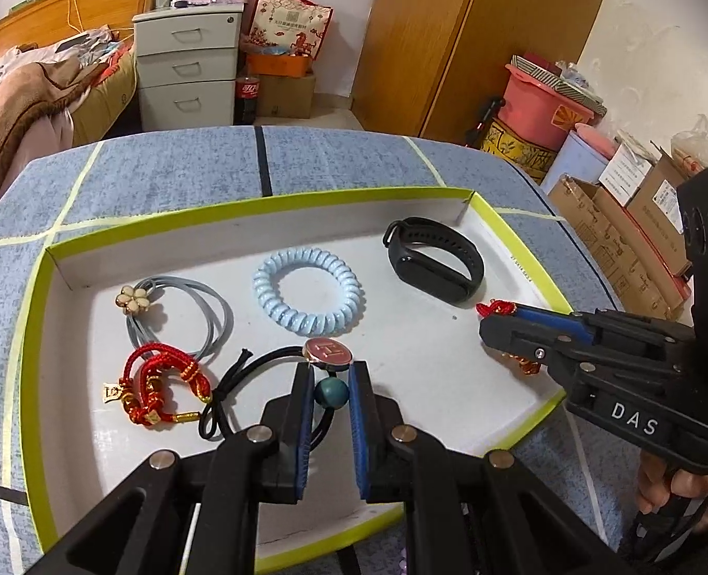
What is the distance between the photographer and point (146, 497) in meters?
0.047

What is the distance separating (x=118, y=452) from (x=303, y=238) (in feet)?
0.485

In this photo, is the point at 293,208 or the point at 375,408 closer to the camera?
the point at 375,408

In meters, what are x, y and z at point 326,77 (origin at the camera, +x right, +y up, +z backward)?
(-0.126, 1.120, -1.433)

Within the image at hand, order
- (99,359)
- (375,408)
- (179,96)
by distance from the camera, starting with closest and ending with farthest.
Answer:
(375,408) < (99,359) < (179,96)

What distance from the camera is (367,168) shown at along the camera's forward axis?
0.835 ft

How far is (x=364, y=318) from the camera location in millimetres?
163

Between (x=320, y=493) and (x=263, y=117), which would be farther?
(x=263, y=117)

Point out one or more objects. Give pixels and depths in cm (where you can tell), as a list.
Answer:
- teal bead (331, 393): 11.8 cm
- green-rimmed tray (31, 326)
- black hair tie (251, 378)

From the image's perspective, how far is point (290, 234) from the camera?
17.5cm

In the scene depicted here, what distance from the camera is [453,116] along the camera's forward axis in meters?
0.929

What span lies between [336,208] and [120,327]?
13.4 centimetres

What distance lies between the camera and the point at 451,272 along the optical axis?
174 mm

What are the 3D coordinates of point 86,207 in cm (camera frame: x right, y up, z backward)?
(-18.7, 5.8, -16.1)

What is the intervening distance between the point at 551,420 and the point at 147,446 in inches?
8.33

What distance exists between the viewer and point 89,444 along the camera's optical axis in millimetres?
87

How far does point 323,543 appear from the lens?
0.073 meters
